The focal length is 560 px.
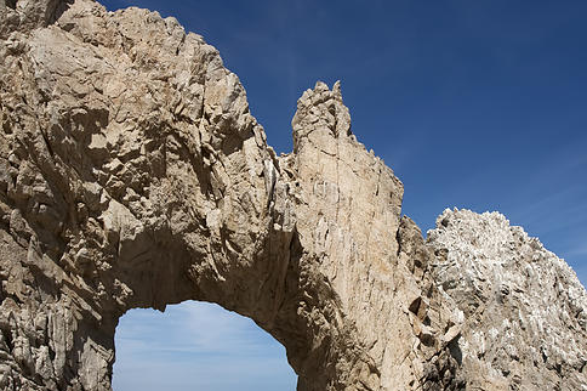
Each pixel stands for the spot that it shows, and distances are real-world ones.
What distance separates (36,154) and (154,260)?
521 cm

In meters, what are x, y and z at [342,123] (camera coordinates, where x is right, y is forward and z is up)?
(2.12, 24.12, 3.02)

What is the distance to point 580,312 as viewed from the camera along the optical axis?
184ft

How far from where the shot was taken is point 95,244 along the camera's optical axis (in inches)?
747

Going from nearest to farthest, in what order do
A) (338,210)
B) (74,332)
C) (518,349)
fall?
(74,332), (338,210), (518,349)

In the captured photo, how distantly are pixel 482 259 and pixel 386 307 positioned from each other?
38374 mm

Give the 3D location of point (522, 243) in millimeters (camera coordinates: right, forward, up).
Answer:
(23916, 57642, -5082)

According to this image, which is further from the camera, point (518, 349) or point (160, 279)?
point (518, 349)

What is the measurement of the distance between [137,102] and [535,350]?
46317mm

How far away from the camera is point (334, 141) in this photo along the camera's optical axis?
923 inches

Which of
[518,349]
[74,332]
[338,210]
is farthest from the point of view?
[518,349]

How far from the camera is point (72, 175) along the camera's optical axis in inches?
736

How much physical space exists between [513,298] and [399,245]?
3511 centimetres

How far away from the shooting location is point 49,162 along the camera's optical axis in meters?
18.5

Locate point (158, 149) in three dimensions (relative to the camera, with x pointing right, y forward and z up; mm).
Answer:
(-4622, 19562, 1513)

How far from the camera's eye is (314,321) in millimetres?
20811

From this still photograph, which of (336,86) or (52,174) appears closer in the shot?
(52,174)

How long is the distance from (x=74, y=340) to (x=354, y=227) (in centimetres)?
1071

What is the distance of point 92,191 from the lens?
1876 centimetres

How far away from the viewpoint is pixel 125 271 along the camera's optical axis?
19641 mm

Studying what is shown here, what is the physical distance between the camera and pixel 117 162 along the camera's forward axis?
19.0 metres

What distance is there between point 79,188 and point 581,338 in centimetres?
5326

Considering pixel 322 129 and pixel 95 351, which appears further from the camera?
pixel 322 129
